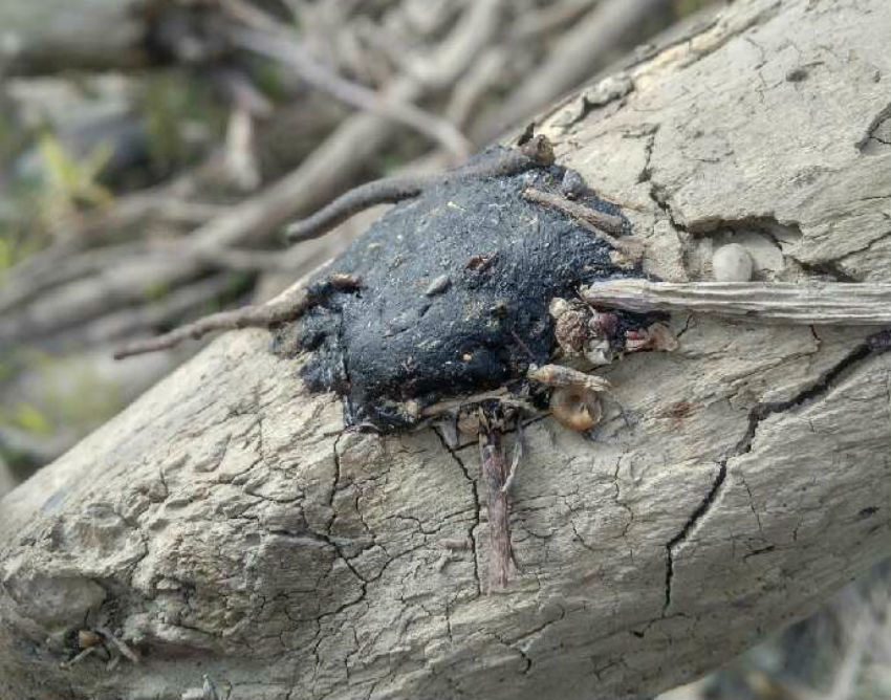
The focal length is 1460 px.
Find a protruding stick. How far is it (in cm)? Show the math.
Pixel: (415, 187)
Opposite edges: (289, 226), (549, 147)
Size in pixels = sqrt((549 - 289)^2 + (226 - 147)^2) = 272 px
Physical size ≈ 3.5 cm
Distance from the camera = focal length * physical size / size in pixels = 1460 * 3.5 / 272 = 18.8 cm
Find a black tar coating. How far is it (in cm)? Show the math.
Pixel: (459, 316)
Opposite edges: (305, 379), (613, 206)
Size in pixels = sqrt((613 - 305)^2 + (379 - 206)^2) = 353 px
Physical size ≈ 4.1 cm
Distance from the camera = focal length * physical size / size in pixels = 1460 * 4.1 / 353 = 17.0 cm
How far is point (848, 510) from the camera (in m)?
0.167
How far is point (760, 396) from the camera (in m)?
0.164
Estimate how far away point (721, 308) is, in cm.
16.2
